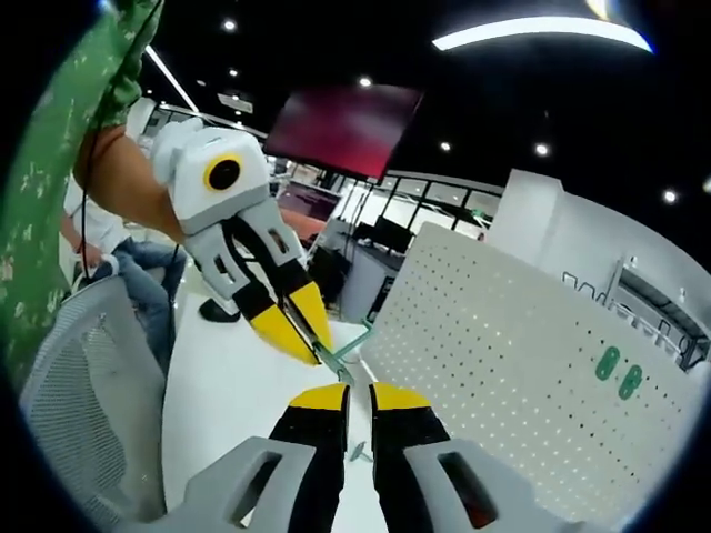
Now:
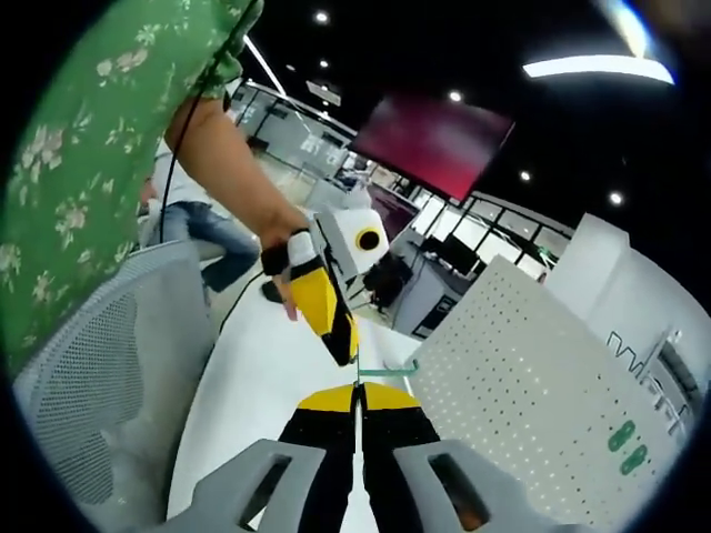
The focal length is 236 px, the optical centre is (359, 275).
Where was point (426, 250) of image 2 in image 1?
[358, 237]
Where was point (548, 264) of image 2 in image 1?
[484, 225]
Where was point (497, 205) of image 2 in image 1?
[421, 180]
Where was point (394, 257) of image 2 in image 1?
[329, 251]
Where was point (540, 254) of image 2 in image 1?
[474, 217]
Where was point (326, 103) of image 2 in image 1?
[238, 113]
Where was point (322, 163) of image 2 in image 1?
hidden
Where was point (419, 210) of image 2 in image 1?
[340, 198]
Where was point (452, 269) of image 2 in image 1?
[389, 250]
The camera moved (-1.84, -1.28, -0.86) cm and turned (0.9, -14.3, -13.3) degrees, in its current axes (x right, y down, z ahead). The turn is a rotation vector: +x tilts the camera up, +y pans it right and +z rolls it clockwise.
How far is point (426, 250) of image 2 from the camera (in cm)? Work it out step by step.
In image 1: (358, 237)
Lens distortion: small
Corrected for the turn = (358, 237) rotated by (-0.9, 14.3, 13.3) degrees = (426, 247)
Shift in y = 247 - 250 = -3 px, too small to triangulate
Depth: about 293.3 cm
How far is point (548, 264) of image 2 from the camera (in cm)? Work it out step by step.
In image 1: (484, 225)
Lens distortion: too large to triangulate
Depth: about 271.4 cm
